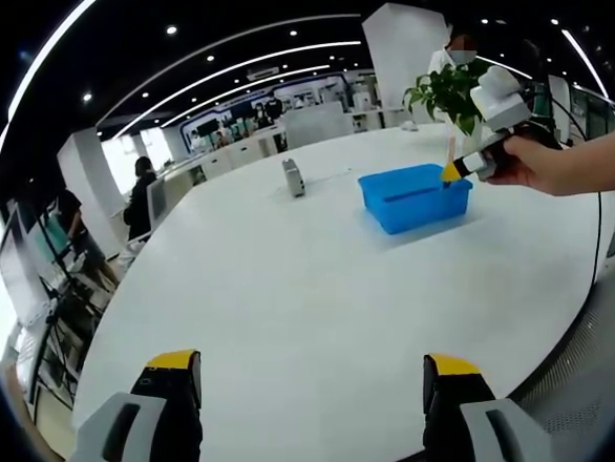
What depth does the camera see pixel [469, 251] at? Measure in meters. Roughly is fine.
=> About 0.24 meters.
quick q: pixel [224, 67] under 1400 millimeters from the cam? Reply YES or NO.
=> NO.
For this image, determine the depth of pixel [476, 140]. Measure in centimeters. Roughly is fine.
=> About 57 centimeters.
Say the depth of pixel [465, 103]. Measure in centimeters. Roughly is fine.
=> About 47 centimeters.
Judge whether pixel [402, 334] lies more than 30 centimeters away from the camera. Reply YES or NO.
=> NO.
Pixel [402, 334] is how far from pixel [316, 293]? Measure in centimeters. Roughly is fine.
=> About 11 centimeters.
